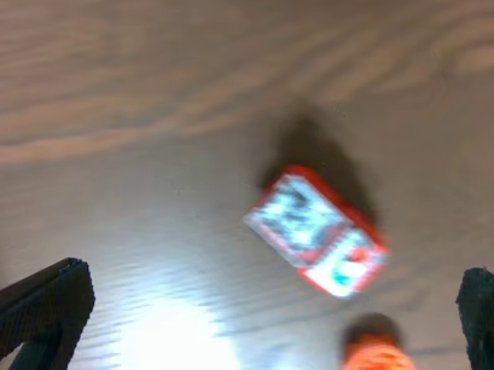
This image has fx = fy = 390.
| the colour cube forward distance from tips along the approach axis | 13.2 cm |
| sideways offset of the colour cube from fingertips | right: 1.9 cm |
